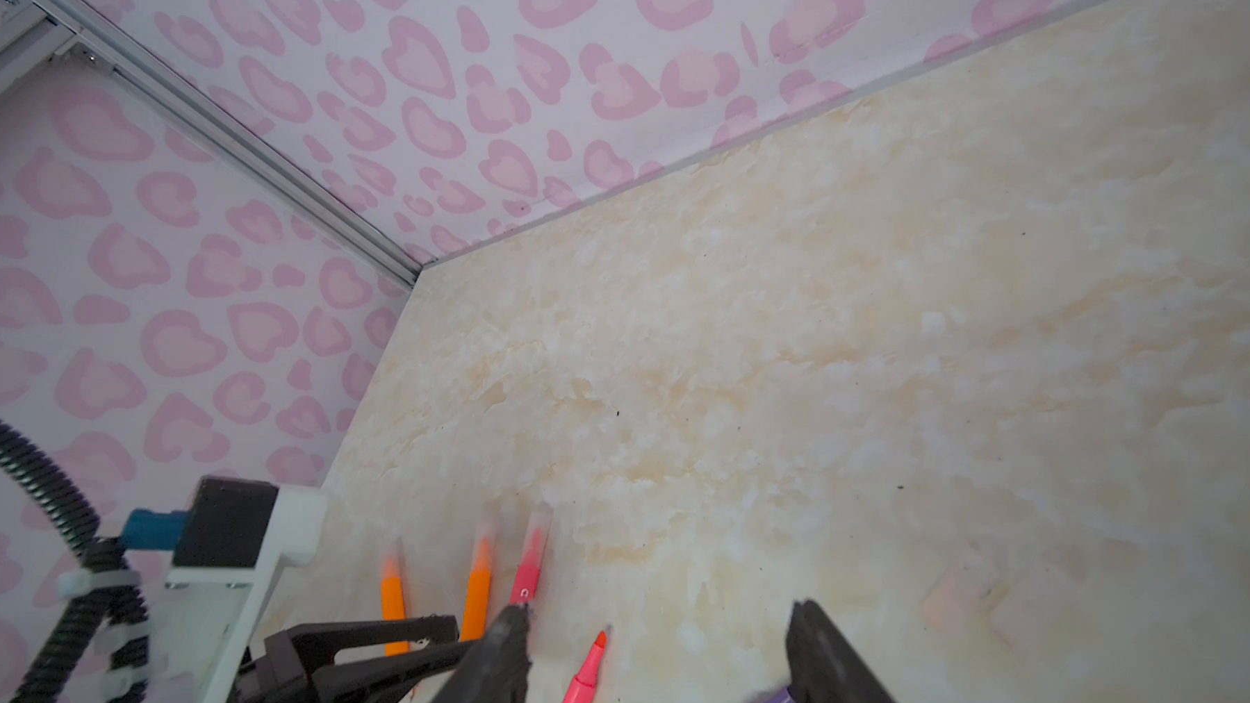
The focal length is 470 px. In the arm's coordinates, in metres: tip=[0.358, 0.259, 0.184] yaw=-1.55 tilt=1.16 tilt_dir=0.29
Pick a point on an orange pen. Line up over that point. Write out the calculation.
Orange pen: pixel (485, 539)
Going straight down, the gripper lands at: (847, 676)
Offset right in the picture: about -0.257 m
Offset up in the picture: about 0.097 m
Picture right, in the arm's axes = (cos(yaw), sin(yaw)) = (cos(-1.55), sin(-1.55)) = (0.021, -1.000)
Picture up, in the arm's axes = (-sin(yaw), cos(yaw)) = (1.000, 0.021)
Move = offset right * picture right + offset up * picture up = -0.257 * (0.021, -1.000) + 0.097 * (1.000, 0.021) = (0.092, 0.259) m
New position = tip + move = (0.358, 0.259) + (0.092, 0.259) = (0.450, 0.518) m
Distance to move = sqrt(0.092^2 + 0.259^2) = 0.275 m
Lined up before the move (within 0.02 m)? 0.275 >= 0.02, so no
